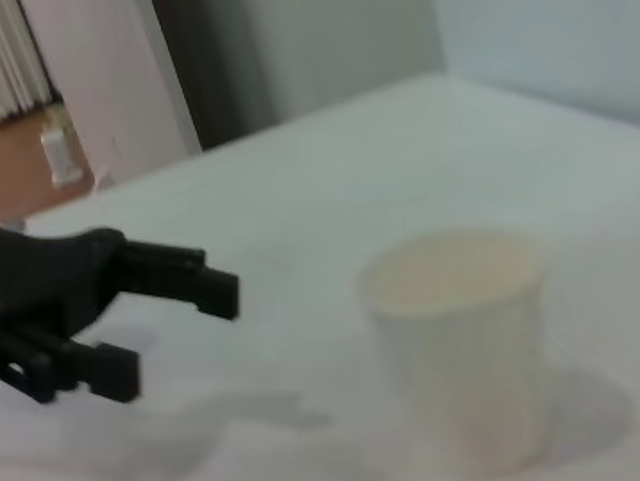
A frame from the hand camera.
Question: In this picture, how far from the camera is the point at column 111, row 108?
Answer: 251.3cm

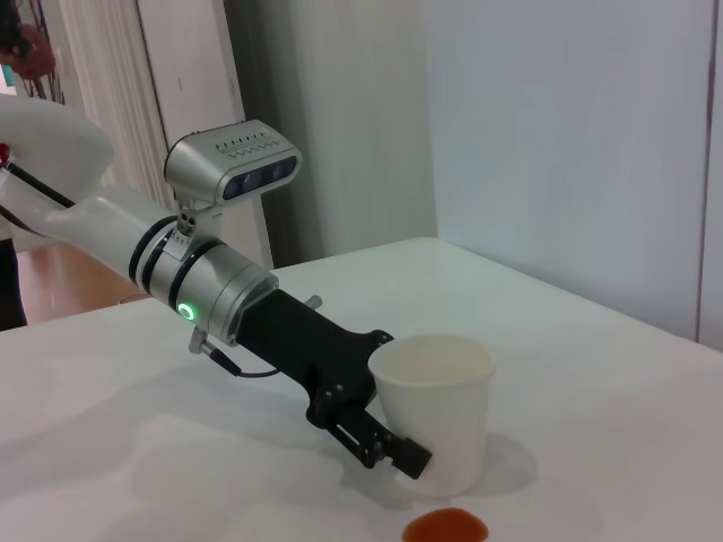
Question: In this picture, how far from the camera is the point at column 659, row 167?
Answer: 60.9cm

